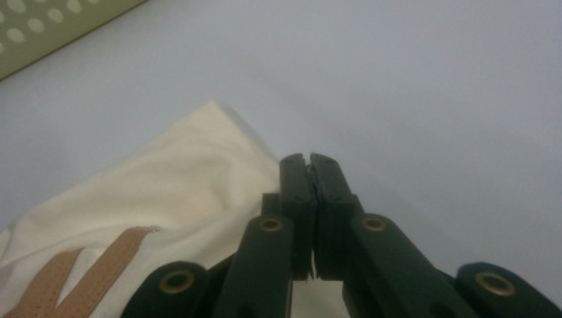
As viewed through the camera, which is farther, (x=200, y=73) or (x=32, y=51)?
(x=32, y=51)

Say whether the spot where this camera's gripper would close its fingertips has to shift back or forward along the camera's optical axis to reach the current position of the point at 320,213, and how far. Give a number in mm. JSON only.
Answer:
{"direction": "back", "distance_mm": 35}

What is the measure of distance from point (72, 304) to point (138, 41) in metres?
0.195

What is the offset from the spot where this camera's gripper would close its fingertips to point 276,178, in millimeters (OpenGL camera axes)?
(-11, -2, -17)

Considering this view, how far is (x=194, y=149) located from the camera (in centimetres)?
14.7

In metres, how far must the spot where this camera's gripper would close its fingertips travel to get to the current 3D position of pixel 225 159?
0.046

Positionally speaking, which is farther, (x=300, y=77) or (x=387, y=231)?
(x=300, y=77)

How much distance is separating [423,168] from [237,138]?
97 mm

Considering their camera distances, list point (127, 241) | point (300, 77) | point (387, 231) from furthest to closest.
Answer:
point (300, 77) > point (127, 241) > point (387, 231)

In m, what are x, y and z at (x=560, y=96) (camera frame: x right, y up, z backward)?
(0.148, 0.033, -0.152)

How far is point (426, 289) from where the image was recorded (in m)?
0.050

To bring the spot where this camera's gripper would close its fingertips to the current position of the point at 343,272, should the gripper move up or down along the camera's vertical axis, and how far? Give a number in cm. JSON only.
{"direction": "down", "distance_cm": 2.4}

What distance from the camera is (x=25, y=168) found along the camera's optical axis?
17.1 cm

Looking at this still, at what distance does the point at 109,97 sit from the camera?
194 millimetres

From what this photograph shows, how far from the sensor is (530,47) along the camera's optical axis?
0.562ft

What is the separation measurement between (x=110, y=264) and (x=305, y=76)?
0.142 metres

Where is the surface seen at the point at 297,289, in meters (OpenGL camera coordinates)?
(0.006, -0.044, -0.096)

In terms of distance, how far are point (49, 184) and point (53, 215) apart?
4.1 cm

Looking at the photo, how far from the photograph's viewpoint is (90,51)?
0.224 meters

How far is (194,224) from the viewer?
0.117 metres

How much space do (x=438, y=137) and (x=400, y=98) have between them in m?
0.030

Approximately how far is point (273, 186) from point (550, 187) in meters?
0.124

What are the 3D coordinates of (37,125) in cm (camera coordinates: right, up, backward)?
(-16.0, 2.2, -18.9)

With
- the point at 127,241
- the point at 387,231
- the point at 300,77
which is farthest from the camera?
the point at 300,77

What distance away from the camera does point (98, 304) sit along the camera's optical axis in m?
0.091

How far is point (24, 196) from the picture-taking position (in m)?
0.161
